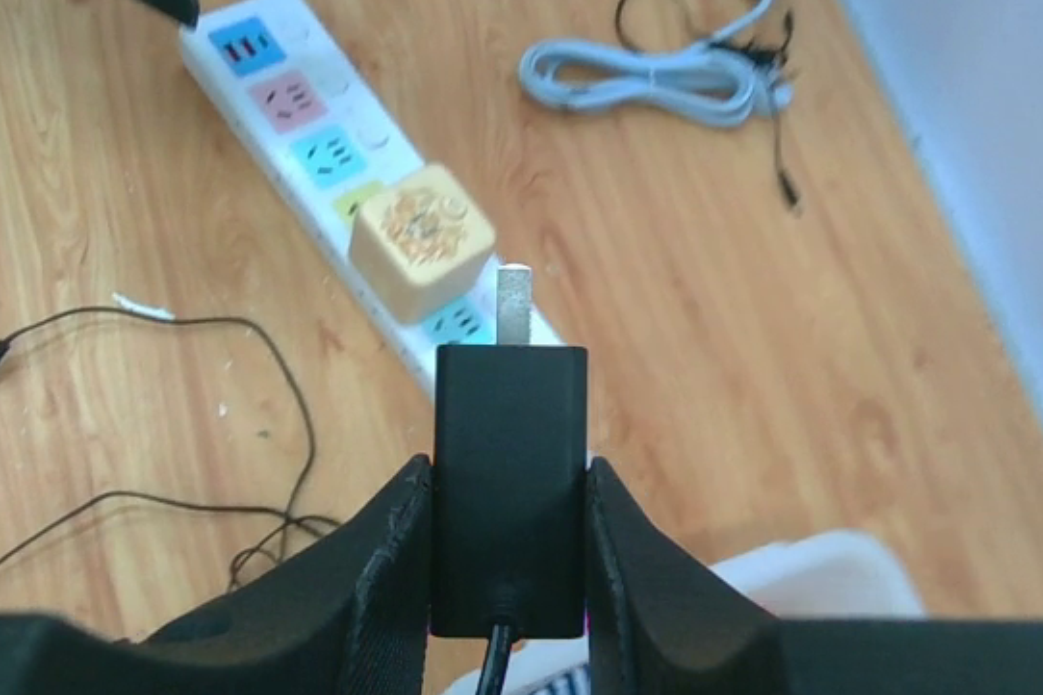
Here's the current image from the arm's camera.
In the real world, how wide is the beige cube plug at 424,233? [centimeters] Reply in plain English.
It's about 6.9 centimetres across.

Need to know the nearer one: the beige cube plug at 424,233 or the white power strip at 278,76. Reply in plain English.
The beige cube plug is closest.

What distance separates the beige cube plug at 424,233 from the white power strip at 278,76? [centimeters] Reply in plain English.
Approximately 15.9 centimetres.

